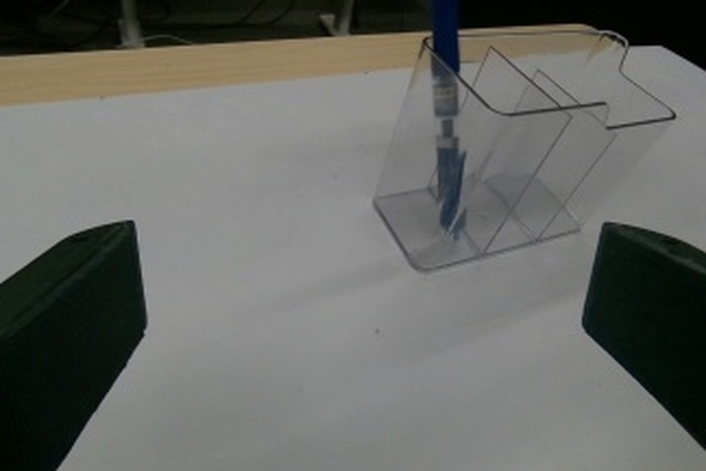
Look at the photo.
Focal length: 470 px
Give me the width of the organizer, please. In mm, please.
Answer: 134 millimetres
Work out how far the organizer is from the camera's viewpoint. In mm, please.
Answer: 188 millimetres
